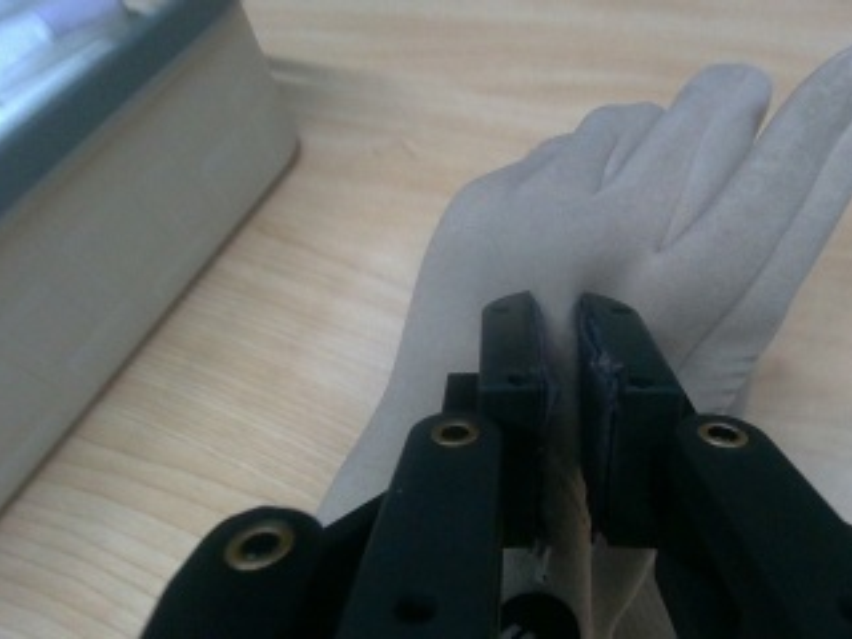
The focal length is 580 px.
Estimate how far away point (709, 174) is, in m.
0.13
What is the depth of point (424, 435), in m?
0.07
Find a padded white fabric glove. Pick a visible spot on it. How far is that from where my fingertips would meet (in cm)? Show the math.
Where the fingertips would meet: pixel (542, 352), depth ≈ 11.2 cm
Padded white fabric glove: pixel (664, 211), depth ≈ 13.3 cm
Ahead = object depth − fingertip depth = 13.3 − 11.2 = 2.1 cm
Right of the fingertips ≈ 3.0 cm
Down from the fingertips ≈ -3.1 cm
Total distance = √(ahead² + right² + down²) = √(2.1² + 3.0² + (-3.1)²) = 4.8 cm
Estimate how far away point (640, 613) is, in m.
0.14
